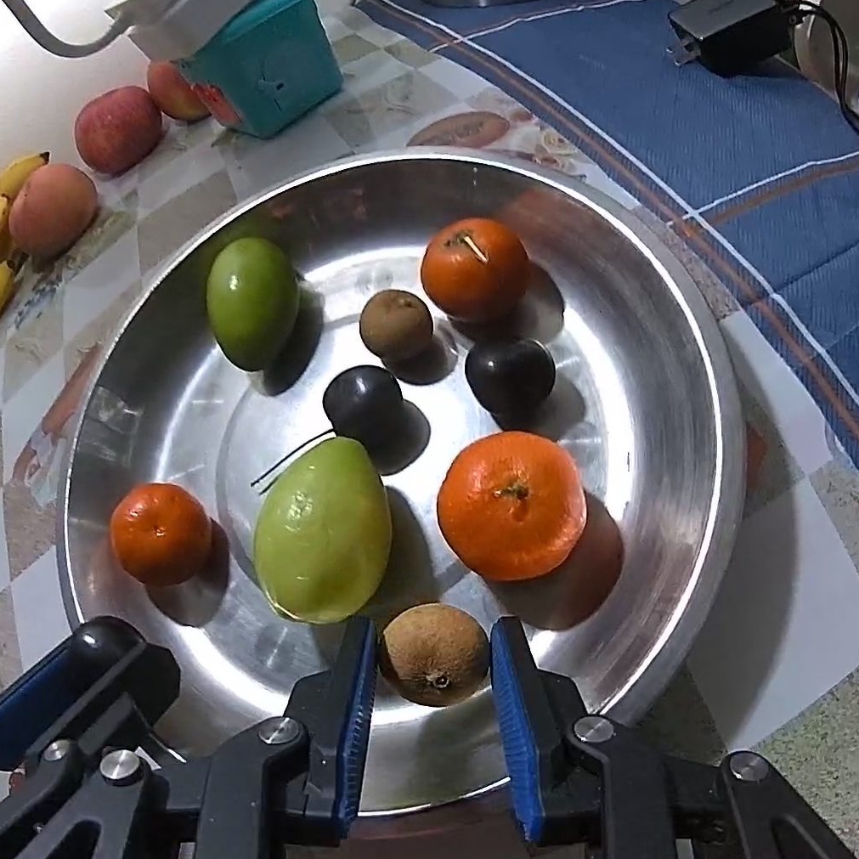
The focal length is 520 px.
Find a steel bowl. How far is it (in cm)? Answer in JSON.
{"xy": [644, 408], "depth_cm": 14.7}
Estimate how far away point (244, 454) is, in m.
0.19
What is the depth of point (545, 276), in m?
0.17
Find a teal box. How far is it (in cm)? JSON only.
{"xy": [267, 66], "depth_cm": 20.8}
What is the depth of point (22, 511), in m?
0.22
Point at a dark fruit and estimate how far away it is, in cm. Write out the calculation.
Pixel: (512, 376)
Edges: (466, 378), (555, 378)
Apparent size = 555 − 466 = 89 px
True size ≈ 2.7 cm
Distance = focal length × true size / apparent size = 520 × 2.7 / 89 = 15.8 cm
